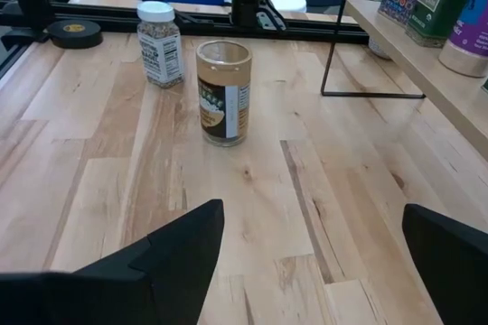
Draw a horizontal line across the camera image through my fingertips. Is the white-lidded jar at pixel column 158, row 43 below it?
No.
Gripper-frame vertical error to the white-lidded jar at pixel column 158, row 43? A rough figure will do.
The gripper should go 7 centimeters up.
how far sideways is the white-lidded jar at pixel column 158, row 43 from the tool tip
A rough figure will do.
19 centimeters to the left, more or less.
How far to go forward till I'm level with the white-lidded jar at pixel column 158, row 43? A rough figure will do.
33 centimeters along the approach axis.
